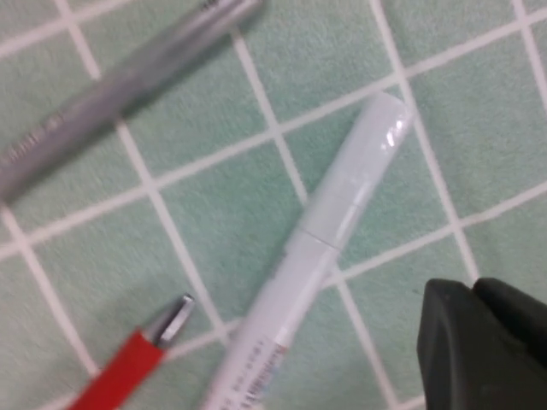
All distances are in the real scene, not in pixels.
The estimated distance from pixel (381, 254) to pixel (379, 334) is 0.026 m.
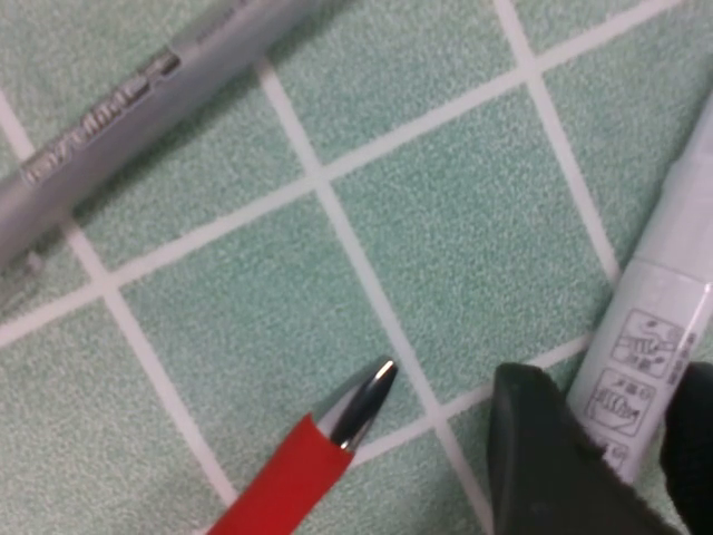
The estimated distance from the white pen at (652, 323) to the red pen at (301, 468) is 0.061 m.
